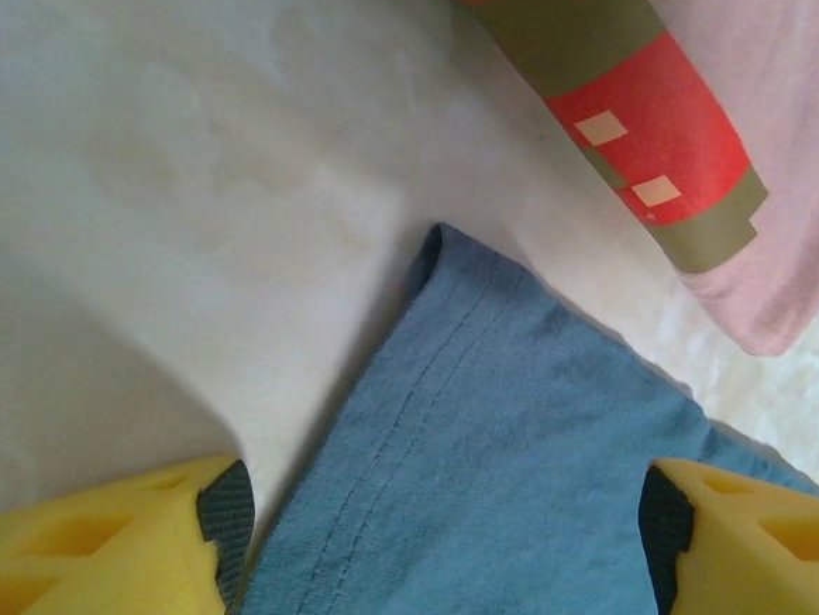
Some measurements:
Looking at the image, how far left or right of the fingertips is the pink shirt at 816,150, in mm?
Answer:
Right: 84 millimeters.
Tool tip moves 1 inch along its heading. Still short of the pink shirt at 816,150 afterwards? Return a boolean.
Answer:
True
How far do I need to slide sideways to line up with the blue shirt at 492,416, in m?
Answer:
Right: 0.010 meters.
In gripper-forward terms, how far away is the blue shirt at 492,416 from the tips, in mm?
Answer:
27 millimeters.
